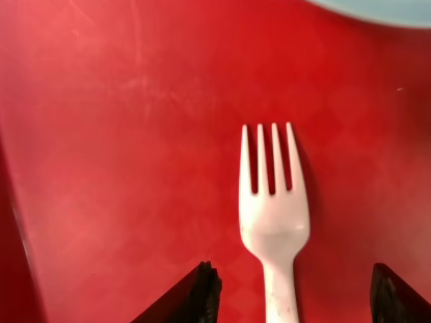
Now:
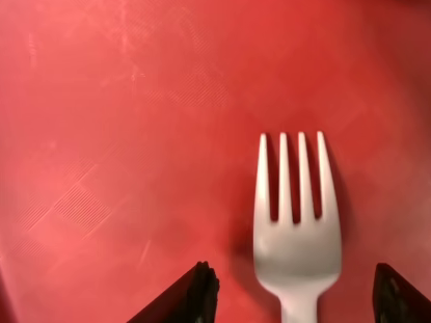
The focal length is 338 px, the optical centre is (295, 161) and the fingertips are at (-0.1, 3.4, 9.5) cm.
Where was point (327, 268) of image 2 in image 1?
[299, 232]
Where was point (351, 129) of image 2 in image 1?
[313, 120]
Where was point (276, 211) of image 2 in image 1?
[256, 185]
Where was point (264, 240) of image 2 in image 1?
[247, 209]
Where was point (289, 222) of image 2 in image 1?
[266, 194]
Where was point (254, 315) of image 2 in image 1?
[242, 280]
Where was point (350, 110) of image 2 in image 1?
[311, 105]
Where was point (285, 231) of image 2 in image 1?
[263, 201]
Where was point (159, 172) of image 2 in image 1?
[164, 159]
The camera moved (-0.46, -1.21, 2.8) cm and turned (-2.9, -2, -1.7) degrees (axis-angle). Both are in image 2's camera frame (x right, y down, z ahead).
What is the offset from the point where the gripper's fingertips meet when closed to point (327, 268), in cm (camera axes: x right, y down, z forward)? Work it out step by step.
In image 1: (299, 232)
Lens distortion: small
With the camera's turn undone = (299, 232) rotated by (2.9, 2, 1.7) degrees = (309, 215)
Shift in y = 215 - 268 = -53 px
Pixels from centre = 215 - 161 = 54 px
Depth = (focal length * move down - pixels from centre * move ahead) / shift = (338 * (-1.21) - 54 * 2.8) / (-53) = (-408.98 - 151.2) / (-53) = -560.18 / (-53) = 10.6 cm
Right of the camera = (x - centre x) * depth / focal length = (327 - 295) * 10.6 / 338 = 1.0 cm
Down from the camera = (y - centre y) * depth / focal length = (268 - 161) * 10.6 / 338 = 3.4 cm
Offset = (right, down, depth) - fingertips = (1.0, 3.4, 10.6) - (-0.1, 3.4, 9.5) = (1.1, 0.0, 1.1) cm
Between the fingers? maybe
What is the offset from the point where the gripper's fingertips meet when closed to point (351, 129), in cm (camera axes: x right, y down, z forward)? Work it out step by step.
In image 1: (313, 120)
Lens distortion: small
With the camera's turn undone = (313, 120) rotated by (2.9, 2, 1.7) degrees = (327, 103)
Shift in y = 103 - 129 = -26 px
Pixels from centre = 103 - 161 = -58 px
Depth = (focal length * move down - pixels from centre * move ahead) / shift = (338 * (-1.21) - (-58) * 2.8) / (-26) = (-408.98 - (-162.4)) / (-26) = -246.58 / (-26) = 9.5 cm
Right of the camera = (x - centre x) * depth / focal length = (351 - 295) * 9.5 / 338 = 1.6 cm
Down from the camera = (y - centre y) * depth / focal length = (129 - 161) * 9.5 / 338 = -0.9 cm
Offset = (right, down, depth) - fingertips = (1.6, -0.9, 9.5) - (-0.1, 3.4, 9.5) = (1.7, -4.3, 0.0) cm
Between the fingers? no
